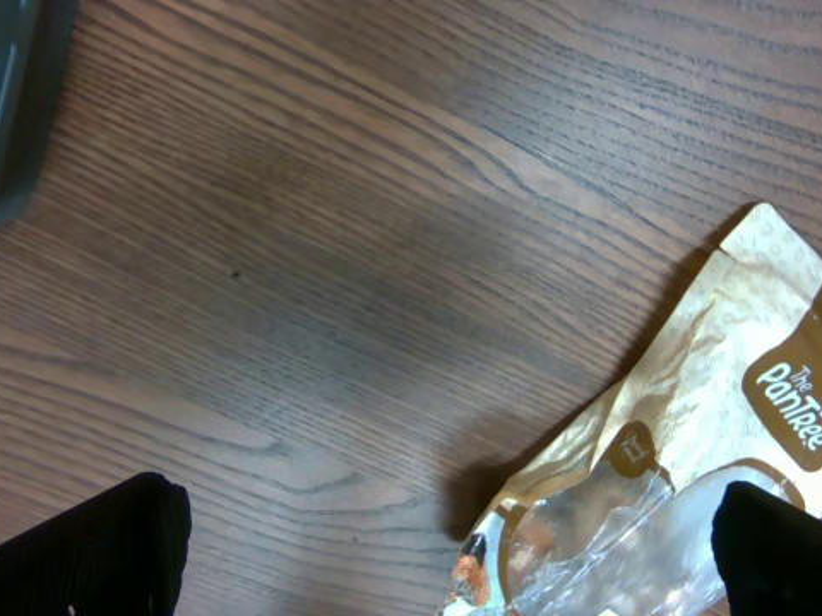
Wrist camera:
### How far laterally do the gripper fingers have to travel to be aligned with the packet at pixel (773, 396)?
Right 13.6 cm.

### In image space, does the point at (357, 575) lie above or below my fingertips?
Below.

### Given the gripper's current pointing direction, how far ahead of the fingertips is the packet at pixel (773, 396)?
11.8 cm.

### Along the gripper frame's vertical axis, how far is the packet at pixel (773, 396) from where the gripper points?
Down 6.0 cm.

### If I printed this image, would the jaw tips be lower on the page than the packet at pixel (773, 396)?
Yes.

